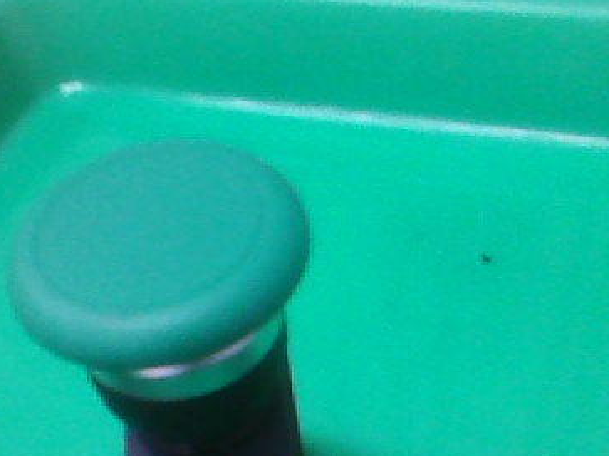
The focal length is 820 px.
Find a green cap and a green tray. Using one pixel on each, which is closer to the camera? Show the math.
Green cap: pixel (168, 250), depth: about 10.2 cm
Green tray: pixel (529, 165), depth: about 21.1 cm
Comparison: 10.2 < 21.1
Closer: green cap
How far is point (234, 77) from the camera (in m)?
0.240
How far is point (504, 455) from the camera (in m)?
0.162
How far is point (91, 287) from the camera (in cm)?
10.0
